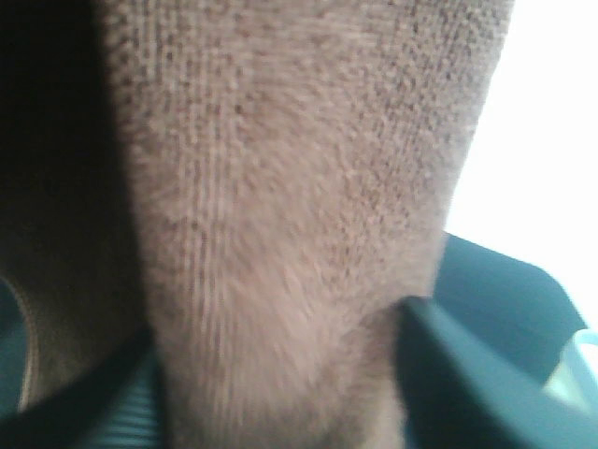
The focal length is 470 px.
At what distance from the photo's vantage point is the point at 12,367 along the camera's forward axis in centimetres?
39.8

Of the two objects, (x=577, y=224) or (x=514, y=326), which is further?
(x=577, y=224)

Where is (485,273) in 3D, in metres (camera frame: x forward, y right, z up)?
(0.703, 0.278, -0.098)

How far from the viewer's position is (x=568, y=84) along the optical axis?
2.704 ft

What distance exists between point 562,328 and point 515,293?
8.4cm

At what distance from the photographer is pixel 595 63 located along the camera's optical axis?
81.2 centimetres

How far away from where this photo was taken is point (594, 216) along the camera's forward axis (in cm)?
86.1

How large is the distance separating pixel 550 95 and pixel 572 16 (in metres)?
0.13

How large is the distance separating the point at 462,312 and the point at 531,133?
402 mm

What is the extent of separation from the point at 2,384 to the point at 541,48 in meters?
0.90

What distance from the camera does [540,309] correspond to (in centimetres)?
69.4

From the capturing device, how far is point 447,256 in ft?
2.35

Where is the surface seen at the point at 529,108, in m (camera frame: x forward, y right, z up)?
(0.862, 0.420, 0.182)

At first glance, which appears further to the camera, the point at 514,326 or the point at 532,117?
the point at 532,117

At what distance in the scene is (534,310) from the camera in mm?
674

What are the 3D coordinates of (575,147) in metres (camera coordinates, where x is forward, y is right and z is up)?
(0.844, 0.493, 0.108)

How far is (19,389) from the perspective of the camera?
1.261 feet

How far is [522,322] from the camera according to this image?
2.159 ft

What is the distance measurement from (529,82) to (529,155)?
13.2 cm

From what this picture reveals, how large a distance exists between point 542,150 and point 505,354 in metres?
0.41
